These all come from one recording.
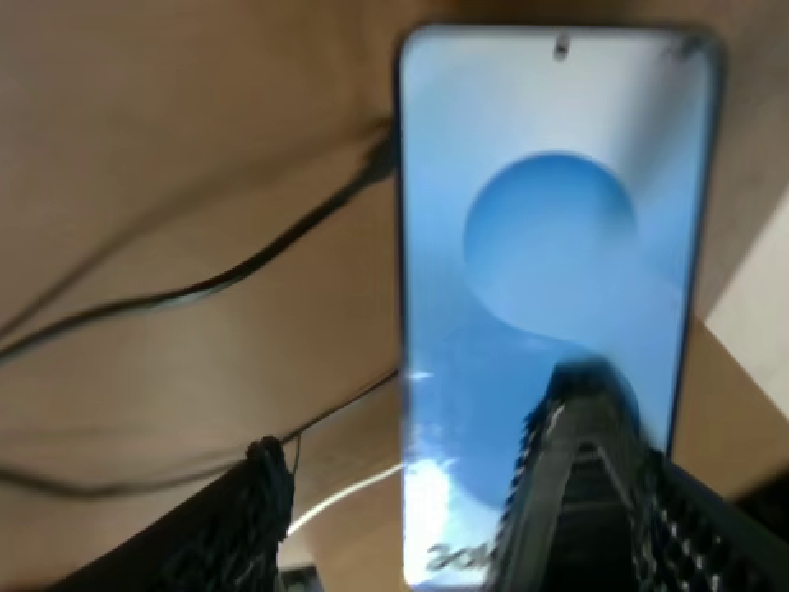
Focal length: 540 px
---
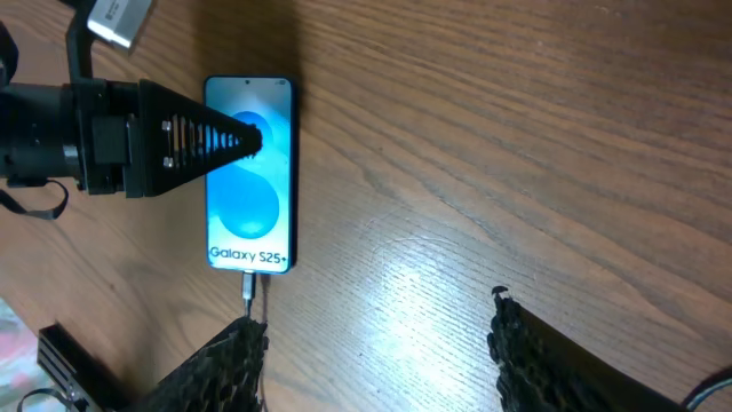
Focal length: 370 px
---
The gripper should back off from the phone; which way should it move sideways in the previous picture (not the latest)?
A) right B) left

B

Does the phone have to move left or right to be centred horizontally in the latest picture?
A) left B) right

B

